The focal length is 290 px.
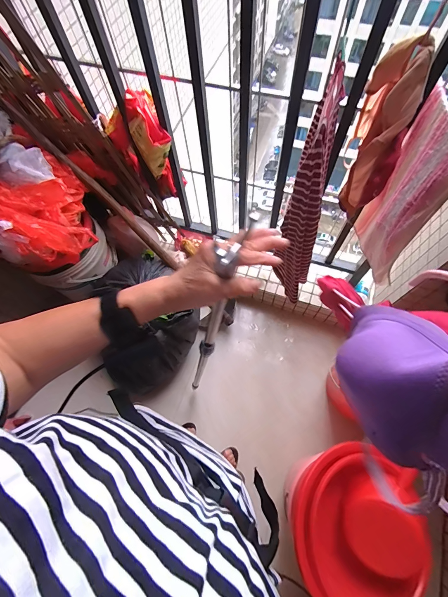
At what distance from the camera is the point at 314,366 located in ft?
4.158

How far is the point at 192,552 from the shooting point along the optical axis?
0.189 metres

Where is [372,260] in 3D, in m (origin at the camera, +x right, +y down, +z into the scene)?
(0.487, -0.125, 0.950)

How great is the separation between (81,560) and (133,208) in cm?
132.5

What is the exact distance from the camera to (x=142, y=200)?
1260 mm

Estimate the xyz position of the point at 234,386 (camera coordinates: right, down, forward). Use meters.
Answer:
(0.045, 0.388, 1.267)

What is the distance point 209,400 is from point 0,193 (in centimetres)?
101.9

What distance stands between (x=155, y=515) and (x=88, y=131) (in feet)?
3.489

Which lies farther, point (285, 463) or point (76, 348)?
point (285, 463)

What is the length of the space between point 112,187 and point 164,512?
3.885 ft

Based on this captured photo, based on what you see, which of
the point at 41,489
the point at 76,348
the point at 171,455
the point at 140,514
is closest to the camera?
the point at 41,489

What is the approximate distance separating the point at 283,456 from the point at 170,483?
1046mm

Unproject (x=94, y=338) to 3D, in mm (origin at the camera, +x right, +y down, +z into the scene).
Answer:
(-143, 44, 316)

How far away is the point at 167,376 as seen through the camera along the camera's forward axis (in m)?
1.185

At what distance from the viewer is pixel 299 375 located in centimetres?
127.2

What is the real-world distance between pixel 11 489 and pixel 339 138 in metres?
0.844

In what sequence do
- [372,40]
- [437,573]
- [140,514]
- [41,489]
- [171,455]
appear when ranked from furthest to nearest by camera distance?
[437,573] > [372,40] > [171,455] > [140,514] > [41,489]

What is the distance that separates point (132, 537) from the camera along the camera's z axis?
180 millimetres

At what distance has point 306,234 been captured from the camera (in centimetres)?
64.7

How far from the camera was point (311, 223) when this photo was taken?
0.621 meters

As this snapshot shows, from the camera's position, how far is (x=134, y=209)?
4.304 ft

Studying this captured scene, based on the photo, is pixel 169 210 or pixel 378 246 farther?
pixel 169 210

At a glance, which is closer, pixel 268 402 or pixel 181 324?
pixel 181 324
